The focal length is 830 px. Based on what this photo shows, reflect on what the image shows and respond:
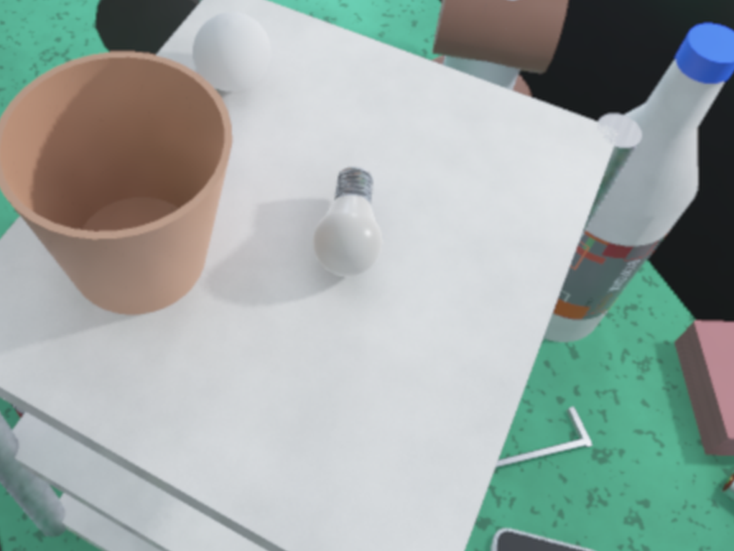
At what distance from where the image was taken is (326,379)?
0.348 metres

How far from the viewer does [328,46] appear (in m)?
0.443

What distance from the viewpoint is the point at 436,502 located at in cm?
33.0

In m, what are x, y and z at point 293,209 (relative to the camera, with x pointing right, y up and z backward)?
(-0.034, 0.031, -0.388)

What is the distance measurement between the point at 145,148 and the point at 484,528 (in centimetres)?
40.8

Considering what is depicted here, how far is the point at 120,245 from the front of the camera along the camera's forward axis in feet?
0.922

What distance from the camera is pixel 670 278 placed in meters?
0.977

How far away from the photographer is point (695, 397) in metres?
0.698

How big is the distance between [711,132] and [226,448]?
669 mm

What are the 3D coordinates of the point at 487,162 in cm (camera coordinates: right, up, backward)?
(5.9, 5.6, -41.5)

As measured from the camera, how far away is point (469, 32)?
682 mm

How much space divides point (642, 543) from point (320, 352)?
1.287 ft

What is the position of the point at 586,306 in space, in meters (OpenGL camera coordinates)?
(0.164, -0.022, -0.664)

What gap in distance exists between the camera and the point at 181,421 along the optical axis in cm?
33.2

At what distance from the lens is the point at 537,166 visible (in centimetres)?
41.7
